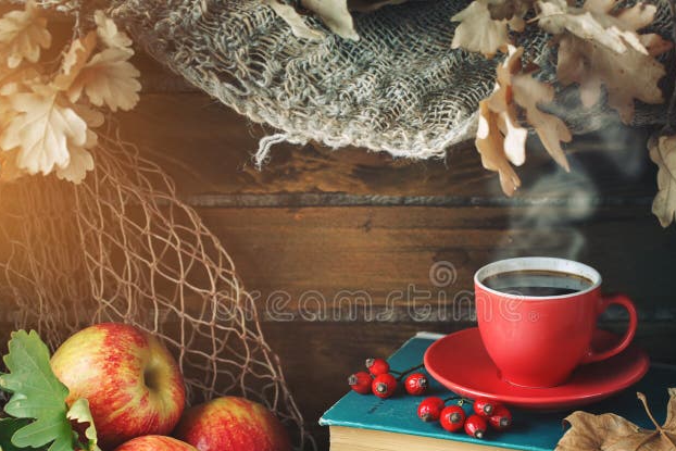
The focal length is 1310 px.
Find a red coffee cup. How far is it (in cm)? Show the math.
Location: (542, 318)
Endpoints: (475, 303), (634, 334)
Size in the image = √((634 - 475)² + (334 - 303)²) = 162 px
Actual size ≈ 9.5 cm
Depth = focal length × actual size / size in the image = 1310 × 9.5 / 162 = 76.8 cm
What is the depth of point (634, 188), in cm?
85.9
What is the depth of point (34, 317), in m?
0.88
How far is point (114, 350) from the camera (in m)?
0.77
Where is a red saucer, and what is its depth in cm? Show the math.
Location: (486, 381)
Endpoints: (427, 368), (640, 377)
Size in the image = √((640 - 427)² + (377 - 368)²) = 213 px
Actual size ≈ 12.9 cm
Depth = focal length × actual size / size in the image = 1310 × 12.9 / 213 = 79.3 cm
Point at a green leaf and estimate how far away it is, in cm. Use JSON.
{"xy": [37, 399], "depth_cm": 73.0}
